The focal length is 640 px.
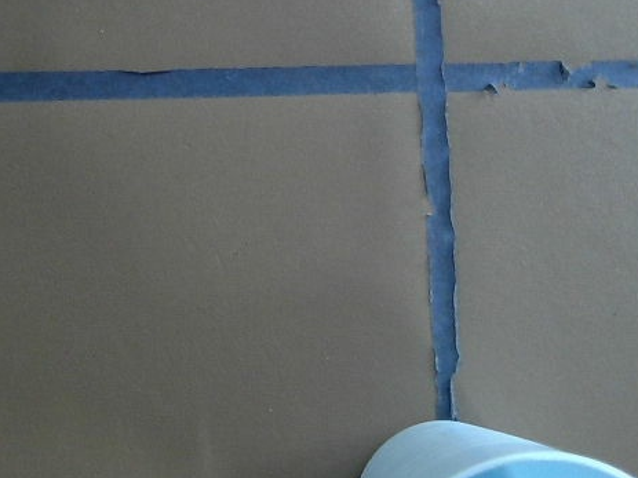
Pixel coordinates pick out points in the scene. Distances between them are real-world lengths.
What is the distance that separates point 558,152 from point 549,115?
0.01 meters

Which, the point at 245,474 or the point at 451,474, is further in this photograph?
the point at 245,474

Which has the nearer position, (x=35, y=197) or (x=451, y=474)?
(x=451, y=474)

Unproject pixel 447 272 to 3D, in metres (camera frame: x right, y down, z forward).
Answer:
(0.043, 0.011, 0.216)

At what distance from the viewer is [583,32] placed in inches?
8.89

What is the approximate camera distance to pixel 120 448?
20.5cm

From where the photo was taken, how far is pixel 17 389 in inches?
8.03

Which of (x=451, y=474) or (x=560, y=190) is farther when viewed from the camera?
(x=560, y=190)

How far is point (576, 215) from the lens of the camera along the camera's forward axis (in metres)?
0.22

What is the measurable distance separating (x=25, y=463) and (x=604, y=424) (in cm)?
19.1

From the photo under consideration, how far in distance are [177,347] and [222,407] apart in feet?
0.08

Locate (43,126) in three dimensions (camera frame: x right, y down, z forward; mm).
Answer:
(-89, -37, 210)

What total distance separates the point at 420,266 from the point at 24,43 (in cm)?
14.9

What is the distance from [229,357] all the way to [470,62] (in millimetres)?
129

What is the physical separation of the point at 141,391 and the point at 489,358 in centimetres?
11.6

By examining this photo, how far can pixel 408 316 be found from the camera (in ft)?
0.70

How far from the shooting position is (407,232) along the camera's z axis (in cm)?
21.6

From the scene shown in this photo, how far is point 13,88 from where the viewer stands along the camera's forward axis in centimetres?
21.0

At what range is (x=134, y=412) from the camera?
0.21m

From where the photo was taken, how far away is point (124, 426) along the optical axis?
0.21m

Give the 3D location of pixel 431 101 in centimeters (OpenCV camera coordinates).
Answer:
(3.9, -4.7, 22.0)
